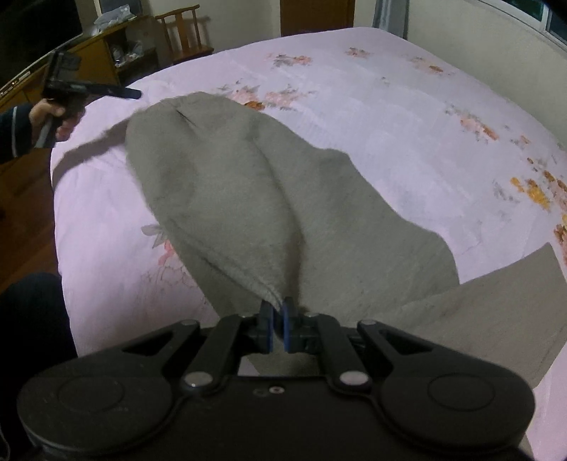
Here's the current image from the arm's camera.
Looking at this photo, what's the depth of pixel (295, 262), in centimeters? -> about 23.5 centimeters
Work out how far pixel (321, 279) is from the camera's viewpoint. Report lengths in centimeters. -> about 22.9 centimeters
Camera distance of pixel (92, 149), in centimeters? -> about 40.6 centimeters
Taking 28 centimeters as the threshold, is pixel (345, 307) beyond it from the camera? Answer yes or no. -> no
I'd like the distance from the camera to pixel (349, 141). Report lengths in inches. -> about 15.0 inches
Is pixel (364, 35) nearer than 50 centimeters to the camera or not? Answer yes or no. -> no
